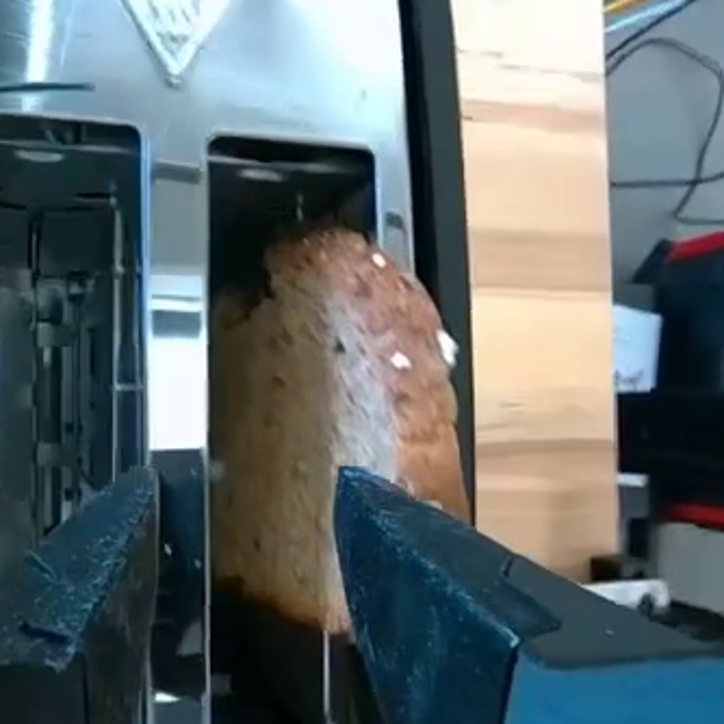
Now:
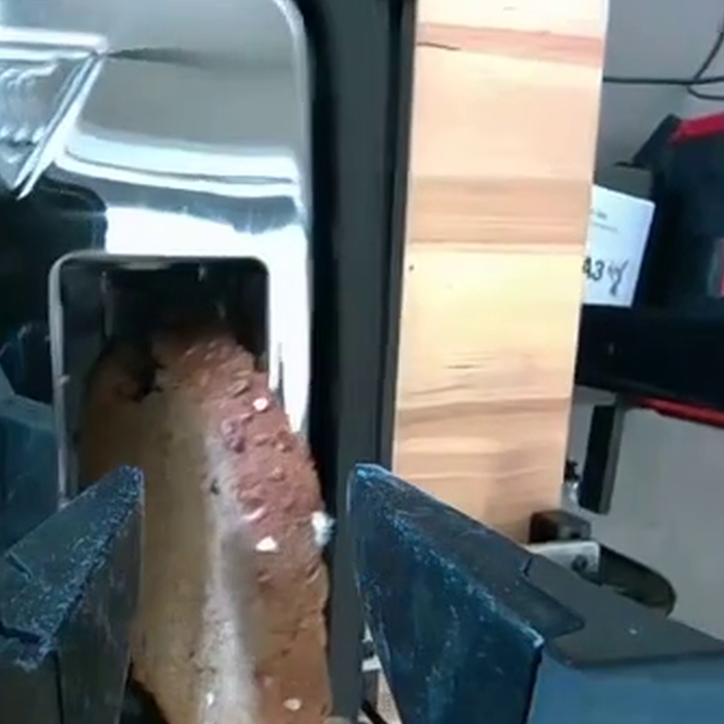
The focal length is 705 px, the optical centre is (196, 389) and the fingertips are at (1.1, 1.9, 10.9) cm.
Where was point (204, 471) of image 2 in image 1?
[326, 338]
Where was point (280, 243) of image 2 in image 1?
[384, 138]
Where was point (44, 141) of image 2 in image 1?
[195, 37]
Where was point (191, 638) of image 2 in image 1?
[315, 507]
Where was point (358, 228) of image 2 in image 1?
[442, 148]
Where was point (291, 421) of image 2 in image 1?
[407, 276]
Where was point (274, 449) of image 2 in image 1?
[396, 288]
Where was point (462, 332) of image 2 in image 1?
[512, 369]
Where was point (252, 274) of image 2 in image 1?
[355, 188]
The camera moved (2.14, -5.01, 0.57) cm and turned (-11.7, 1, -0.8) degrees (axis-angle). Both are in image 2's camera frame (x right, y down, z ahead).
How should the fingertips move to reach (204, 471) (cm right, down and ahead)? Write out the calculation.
Match in image 1: (326, 338)
Lens distortion: small
Without the rotation = (326, 338) rotated by (11.7, -1, 0.8) degrees = (320, 191)
Shift in y = 191 - 471 = -280 px
Pixels from centre = 191 - 389 = -198 px
Depth = (focal length * move down - pixels from centre * move ahead) / shift = (705 * (-5.01) - (-198) * 0.57) / (-280) = (-3532.05 - (-112.86)) / (-280) = -3419.19 / (-280) = 12.2 cm
Right of the camera = (x - centre x) * depth / focal length = (204 - 196) * 12.2 / 705 = 0.1 cm
Down from the camera = (y - centre y) * depth / focal length = (471 - 389) * 12.2 / 705 = 1.4 cm
Offset = (right, down, depth) - fingertips = (0.1, 1.4, 12.2) - (1.1, 1.9, 10.9) = (-1.0, -0.5, 1.3) cm
Is that point where the fingertips would close? maybe
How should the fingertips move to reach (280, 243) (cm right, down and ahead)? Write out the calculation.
Match in image 1: (384, 138)
Lens distortion: small
Without the rotation = (384, 138) rotated by (11.7, -1, 0.8) degrees = (394, -35)
Shift in y = -35 - 243 = -278 px
Pixels from centre = -35 - 389 = -424 px
Depth = (focal length * move down - pixels from centre * move ahead) / shift = (705 * (-5.01) - (-424) * 0.57) / (-278) = (-3532.05 - (-241.68)) / (-278) = -3290.37 / (-278) = 11.8 cm
Right of the camera = (x - centre x) * depth / focal length = (280 - 196) * 11.8 / 705 = 1.4 cm
Down from the camera = (y - centre y) * depth / focal length = (243 - 389) * 11.8 / 705 = -2.4 cm
Offset = (right, down, depth) - fingertips = (1.4, -2.4, 11.8) - (1.1, 1.9, 10.9) = (0.3, -4.3, 0.9) cm
Is that point where the fingertips would close? no
